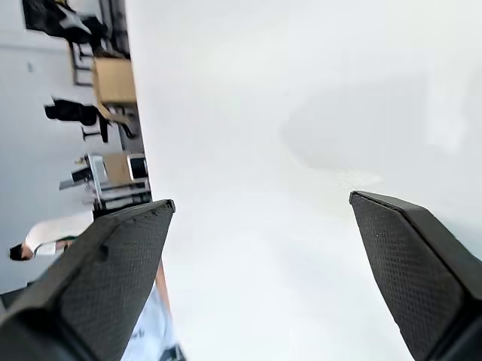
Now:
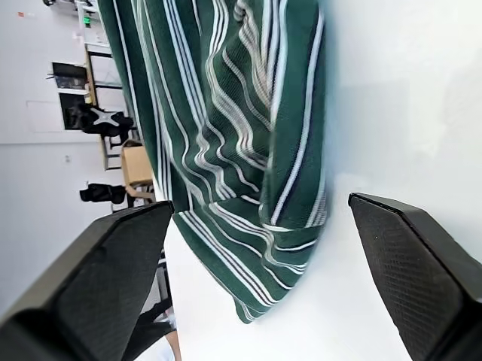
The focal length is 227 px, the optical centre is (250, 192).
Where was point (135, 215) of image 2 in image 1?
on the gripper
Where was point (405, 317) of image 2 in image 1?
on the gripper
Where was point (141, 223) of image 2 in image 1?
on the gripper
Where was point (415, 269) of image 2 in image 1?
on the gripper
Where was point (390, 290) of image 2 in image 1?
on the gripper
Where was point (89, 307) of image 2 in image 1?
on the gripper
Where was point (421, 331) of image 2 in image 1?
on the gripper
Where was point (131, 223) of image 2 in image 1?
on the gripper
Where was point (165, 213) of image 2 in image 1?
on the gripper
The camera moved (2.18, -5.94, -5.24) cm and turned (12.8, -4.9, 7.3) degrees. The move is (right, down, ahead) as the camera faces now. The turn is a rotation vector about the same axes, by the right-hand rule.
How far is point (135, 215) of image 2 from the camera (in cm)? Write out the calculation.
Same point in image 1: it moves with the camera, so can't triangulate
Estimated depth ≈ 7.4 cm
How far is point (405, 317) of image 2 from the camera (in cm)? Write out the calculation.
Same point in image 1: it moves with the camera, so can't triangulate
Estimated depth ≈ 6.7 cm
